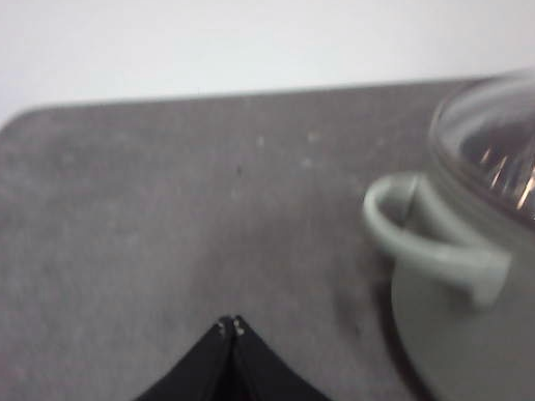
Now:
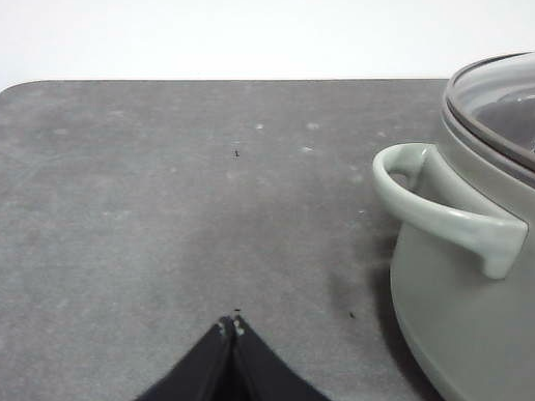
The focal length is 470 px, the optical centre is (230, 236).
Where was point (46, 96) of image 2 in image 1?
[52, 120]
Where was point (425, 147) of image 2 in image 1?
[415, 177]
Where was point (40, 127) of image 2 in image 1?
[48, 153]
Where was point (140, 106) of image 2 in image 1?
[144, 125]
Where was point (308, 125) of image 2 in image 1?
[308, 138]
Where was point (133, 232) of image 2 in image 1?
[142, 257]
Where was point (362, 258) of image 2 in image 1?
[364, 271]
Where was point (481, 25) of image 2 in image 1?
[477, 27]
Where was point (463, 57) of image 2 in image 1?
[461, 59]
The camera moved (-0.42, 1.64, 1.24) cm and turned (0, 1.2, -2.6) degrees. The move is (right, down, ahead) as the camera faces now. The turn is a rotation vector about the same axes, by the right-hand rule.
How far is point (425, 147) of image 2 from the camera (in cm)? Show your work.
Match in image 1: (415, 177)
Lens distortion: small
Without the rotation = (415, 177) rotated by (0, -1.2, 2.6) degrees = (406, 186)
Parallax in y = 186 - 147 = 39 px
Pixels from centre = 186 - 236 = -50 px
Depth = (focal length * move down - pixels from centre * move ahead) / parallax = (470 * 1.64 - (-50) * 1.24) / 39 = (770.8 - (-62)) / 39 = 832.8 / 39 = 21.4 cm
